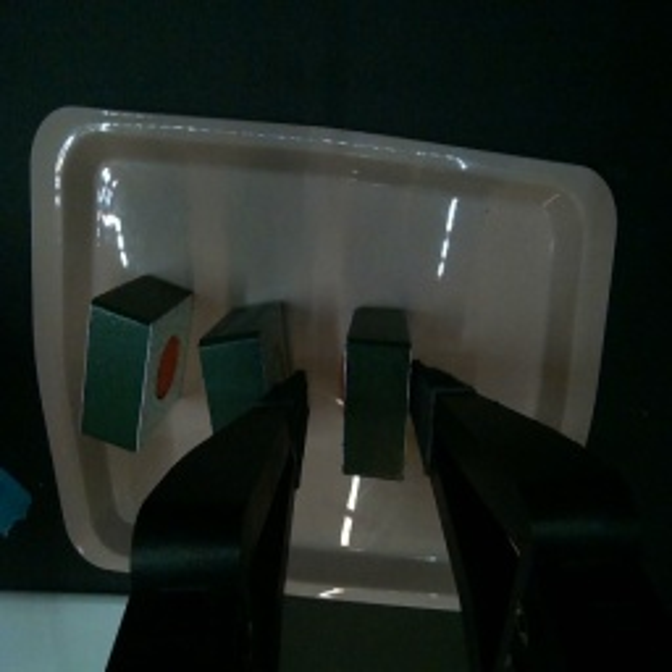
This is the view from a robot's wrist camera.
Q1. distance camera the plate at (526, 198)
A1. 15.5 cm.

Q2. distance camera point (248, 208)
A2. 16.1 cm.

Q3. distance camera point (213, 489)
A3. 7.8 cm.

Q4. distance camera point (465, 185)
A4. 15.4 cm.

